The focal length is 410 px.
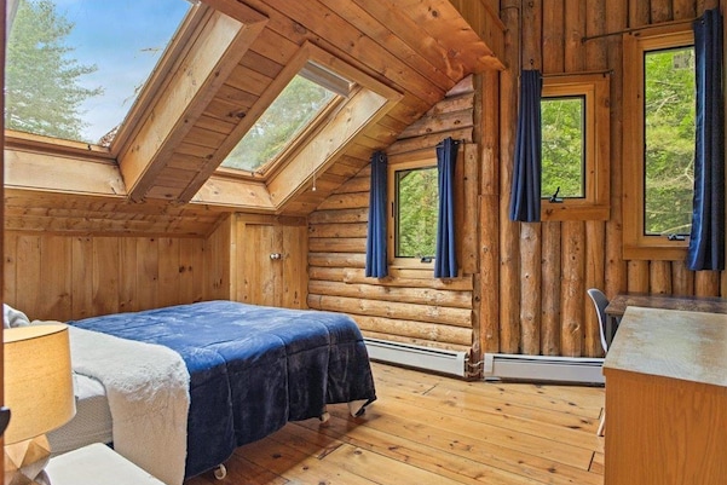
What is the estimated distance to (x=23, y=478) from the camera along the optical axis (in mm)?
968

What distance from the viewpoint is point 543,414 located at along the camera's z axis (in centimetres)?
290

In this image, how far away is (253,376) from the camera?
7.14ft

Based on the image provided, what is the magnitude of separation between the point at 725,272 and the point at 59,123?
4620 millimetres

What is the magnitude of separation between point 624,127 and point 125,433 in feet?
12.8

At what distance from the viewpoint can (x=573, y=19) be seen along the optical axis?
3.49 m

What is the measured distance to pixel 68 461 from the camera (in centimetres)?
133

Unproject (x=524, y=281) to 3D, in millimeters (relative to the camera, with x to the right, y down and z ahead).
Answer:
(1438, 346, 3635)

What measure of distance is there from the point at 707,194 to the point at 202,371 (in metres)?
3.45

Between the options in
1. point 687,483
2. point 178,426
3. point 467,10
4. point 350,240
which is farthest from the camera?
point 350,240

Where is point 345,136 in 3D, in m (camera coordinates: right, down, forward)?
(-0.17, -0.98, 3.79)

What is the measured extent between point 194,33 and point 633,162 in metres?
3.36

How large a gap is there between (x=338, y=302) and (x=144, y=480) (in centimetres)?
353

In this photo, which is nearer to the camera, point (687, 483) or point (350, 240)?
point (687, 483)

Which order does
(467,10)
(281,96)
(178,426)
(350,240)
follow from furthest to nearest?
(350,240), (281,96), (467,10), (178,426)

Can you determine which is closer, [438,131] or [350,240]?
[438,131]

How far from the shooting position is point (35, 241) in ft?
9.75

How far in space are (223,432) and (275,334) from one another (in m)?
0.60

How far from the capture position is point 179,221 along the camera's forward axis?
12.4 feet

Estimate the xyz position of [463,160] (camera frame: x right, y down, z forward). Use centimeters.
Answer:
(93, -76, 377)

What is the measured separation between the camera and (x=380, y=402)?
10.4 ft

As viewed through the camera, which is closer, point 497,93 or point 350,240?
point 497,93

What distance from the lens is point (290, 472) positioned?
218cm
